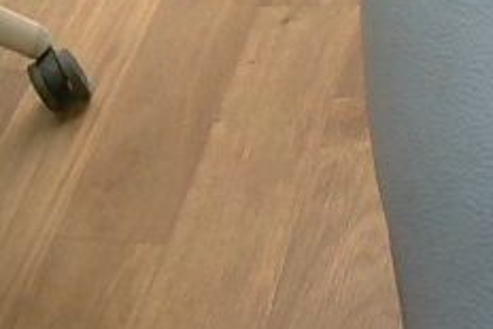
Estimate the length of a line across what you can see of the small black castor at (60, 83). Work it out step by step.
Actual size ≈ 5.4 cm
Edges: (45, 51), (71, 104)
Size in pixels = √((71 − 45)² + (104 − 51)²) = 59 px
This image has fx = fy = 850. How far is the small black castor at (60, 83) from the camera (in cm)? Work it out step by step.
Distance = focal length × actual size / size in pixels = 850 × 5.4 / 59 = 77.8 cm
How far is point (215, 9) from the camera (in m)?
0.866
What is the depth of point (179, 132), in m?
0.773
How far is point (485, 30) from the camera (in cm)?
6.8
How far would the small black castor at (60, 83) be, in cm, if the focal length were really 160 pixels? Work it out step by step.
Distance = focal length × actual size / size in pixels = 160 × 5.4 / 59 = 14.6 cm
